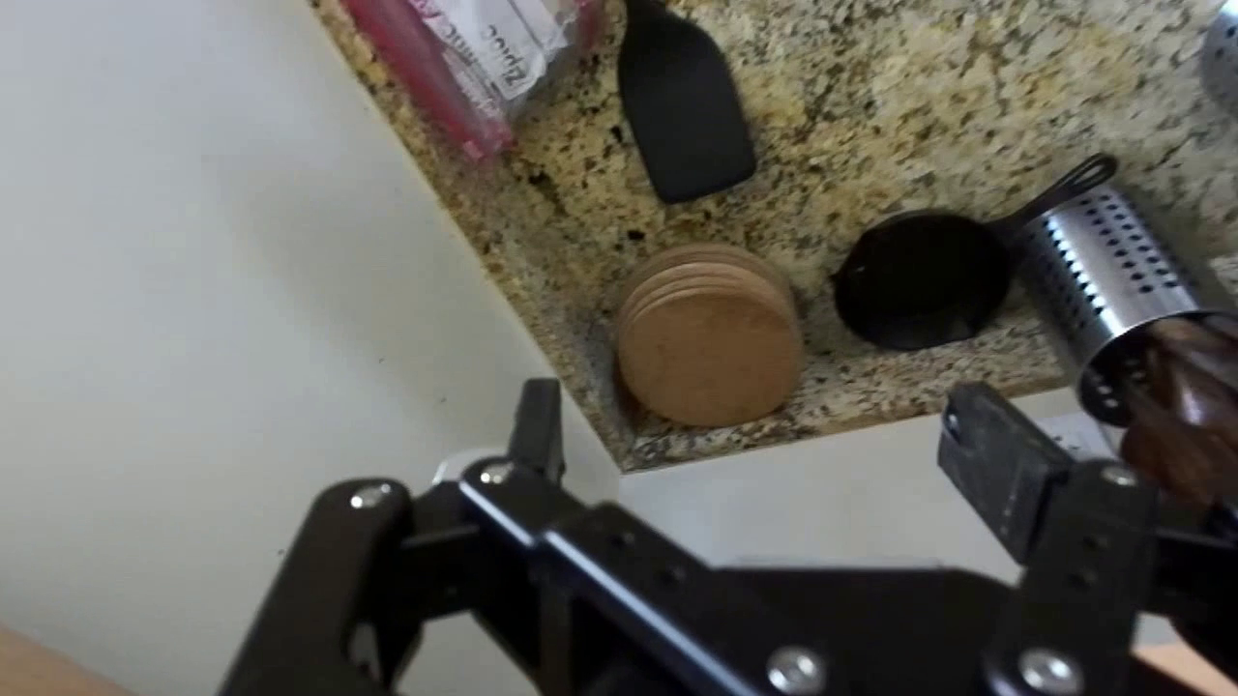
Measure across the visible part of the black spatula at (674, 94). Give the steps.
True size ~ 9.2 cm
Edges: (625, 111), (730, 76)
Size in the image = sqrt((730 - 625)**2 + (111 - 76)**2) = 111 px
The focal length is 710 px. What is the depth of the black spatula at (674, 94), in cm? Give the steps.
Distance = focal length * true size / size in the image = 710 * 9.2 / 111 = 58.8 cm
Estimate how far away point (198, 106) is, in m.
0.38
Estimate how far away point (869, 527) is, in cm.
63.0
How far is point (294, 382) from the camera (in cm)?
40.2
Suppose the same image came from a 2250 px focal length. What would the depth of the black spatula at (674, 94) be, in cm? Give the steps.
Distance = focal length * true size / size in the image = 2250 * 9.2 / 111 = 186.5 cm
